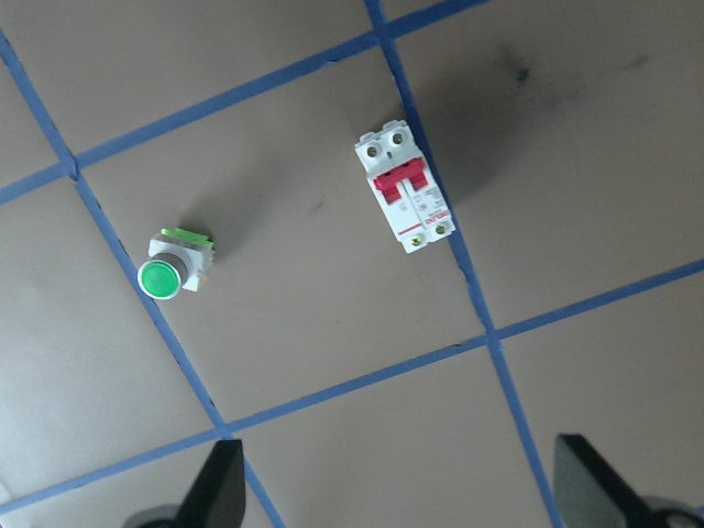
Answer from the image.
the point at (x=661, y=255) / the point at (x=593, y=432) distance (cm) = 16
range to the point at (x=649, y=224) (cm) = 38
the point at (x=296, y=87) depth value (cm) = 35
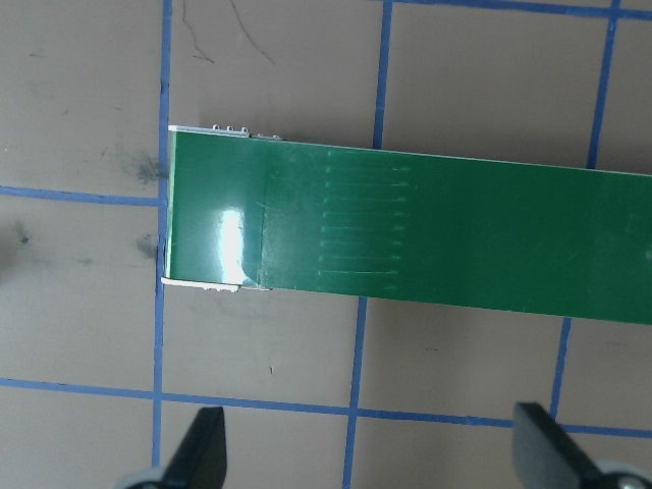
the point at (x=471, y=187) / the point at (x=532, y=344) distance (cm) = 22
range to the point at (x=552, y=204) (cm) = 46
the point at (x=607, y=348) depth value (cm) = 56
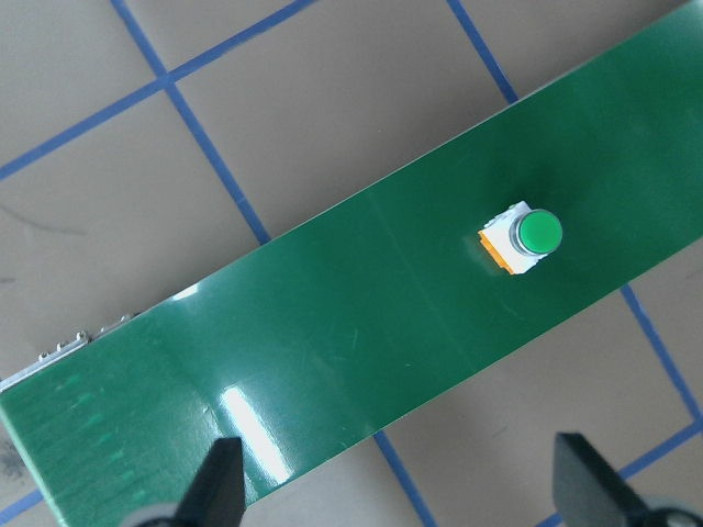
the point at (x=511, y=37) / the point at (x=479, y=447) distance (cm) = 35
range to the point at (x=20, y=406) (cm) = 33
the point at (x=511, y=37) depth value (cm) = 44
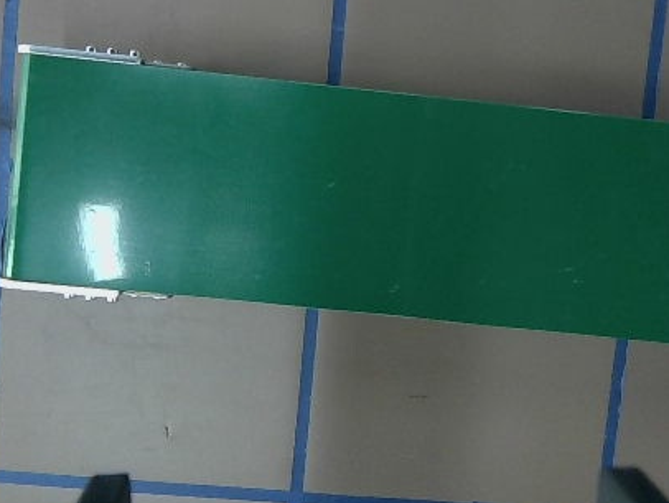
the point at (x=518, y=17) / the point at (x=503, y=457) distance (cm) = 34
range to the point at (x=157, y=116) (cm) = 49
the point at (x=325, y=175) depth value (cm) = 50
